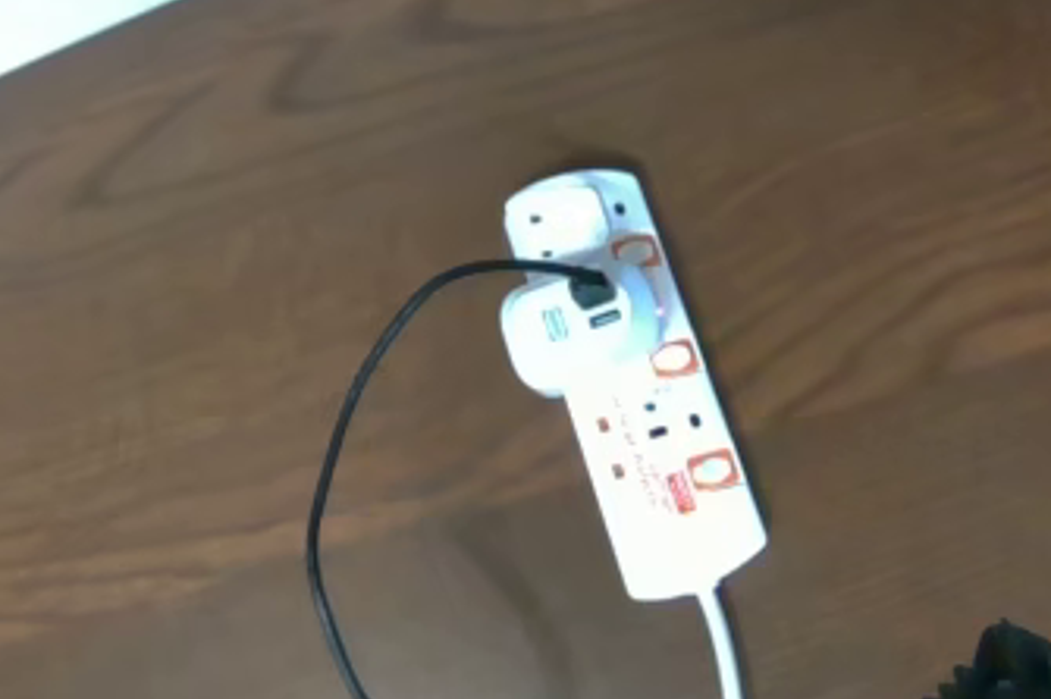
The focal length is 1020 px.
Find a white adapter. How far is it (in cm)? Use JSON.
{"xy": [603, 352], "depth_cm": 45.2}
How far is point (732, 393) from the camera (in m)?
0.484
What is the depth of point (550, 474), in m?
0.500
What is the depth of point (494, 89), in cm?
55.3
